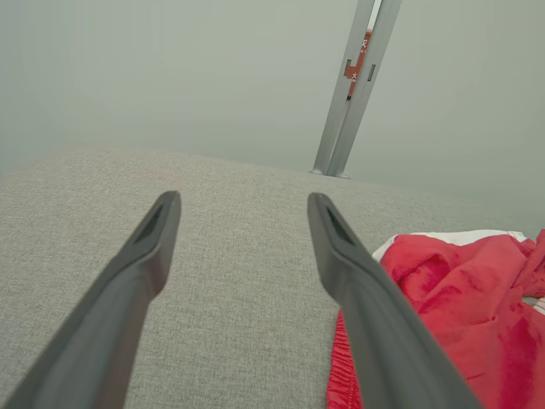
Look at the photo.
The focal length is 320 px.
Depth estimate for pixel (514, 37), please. approx. 648 mm
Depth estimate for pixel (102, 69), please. approx. 651 mm
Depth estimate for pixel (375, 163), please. approx. 793 mm
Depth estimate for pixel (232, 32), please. approx. 625 mm
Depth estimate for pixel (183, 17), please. approx. 606 mm
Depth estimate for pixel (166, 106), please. approx. 701 mm
